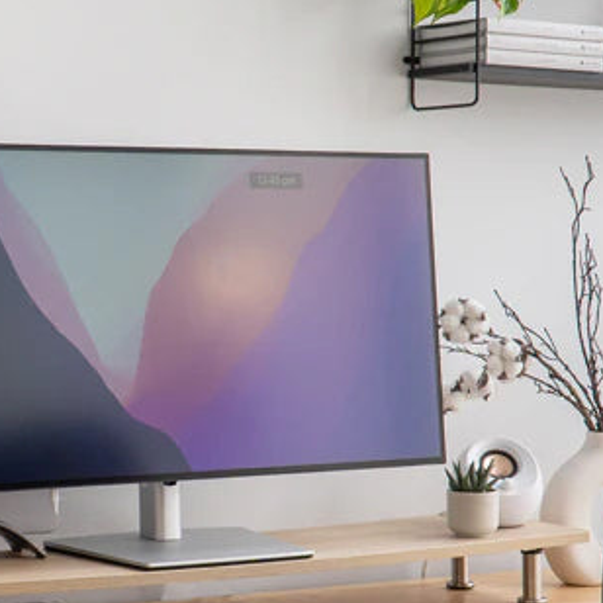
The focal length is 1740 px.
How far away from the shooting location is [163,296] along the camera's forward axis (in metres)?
2.22

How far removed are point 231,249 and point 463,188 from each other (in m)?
0.63

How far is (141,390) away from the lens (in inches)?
86.6

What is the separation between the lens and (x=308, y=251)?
7.63 feet

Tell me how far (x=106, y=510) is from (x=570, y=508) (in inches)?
26.8

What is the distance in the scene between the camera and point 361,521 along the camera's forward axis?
2678mm

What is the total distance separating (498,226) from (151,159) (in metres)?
0.77

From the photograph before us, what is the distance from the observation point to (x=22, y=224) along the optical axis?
214cm

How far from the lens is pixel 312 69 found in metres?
2.64

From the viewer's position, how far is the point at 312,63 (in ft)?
8.68

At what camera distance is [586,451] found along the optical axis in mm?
2577

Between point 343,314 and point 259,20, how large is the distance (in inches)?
20.3

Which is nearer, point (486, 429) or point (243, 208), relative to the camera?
point (243, 208)

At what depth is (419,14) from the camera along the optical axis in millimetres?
2612

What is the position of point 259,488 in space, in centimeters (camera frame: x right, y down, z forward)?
(-6, 28, 259)

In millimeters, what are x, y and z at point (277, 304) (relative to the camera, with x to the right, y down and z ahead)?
(-32, 4, 2296)

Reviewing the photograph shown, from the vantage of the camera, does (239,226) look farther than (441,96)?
No

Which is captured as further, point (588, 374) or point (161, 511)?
point (588, 374)

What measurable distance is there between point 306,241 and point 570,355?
728mm

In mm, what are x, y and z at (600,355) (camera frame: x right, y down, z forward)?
(498, 89, 2874)

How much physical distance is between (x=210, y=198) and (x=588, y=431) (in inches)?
29.2
